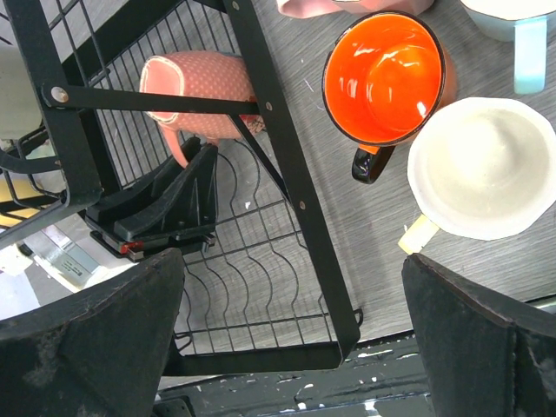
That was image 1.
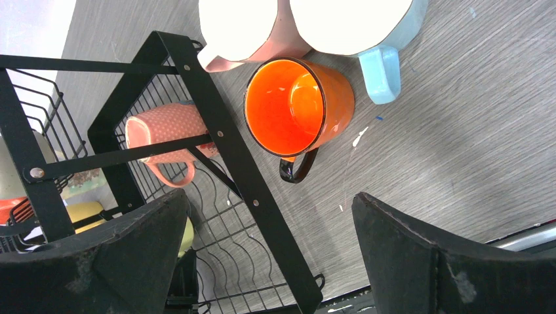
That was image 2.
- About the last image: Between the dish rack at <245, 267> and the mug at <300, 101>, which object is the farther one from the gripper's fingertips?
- The dish rack.
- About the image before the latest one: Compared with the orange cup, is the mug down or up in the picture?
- Down.
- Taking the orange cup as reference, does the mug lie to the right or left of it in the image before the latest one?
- Right.
